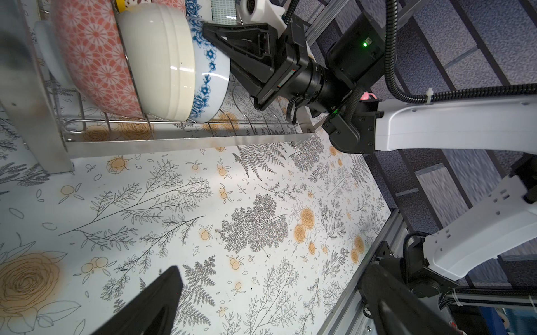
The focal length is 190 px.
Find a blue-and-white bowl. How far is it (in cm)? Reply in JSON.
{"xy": [211, 60], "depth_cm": 19.7}
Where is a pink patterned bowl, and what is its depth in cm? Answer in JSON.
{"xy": [86, 30], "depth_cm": 13.9}
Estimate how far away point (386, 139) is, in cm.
25.6
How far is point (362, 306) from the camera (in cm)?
39.9
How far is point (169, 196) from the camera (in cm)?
24.8
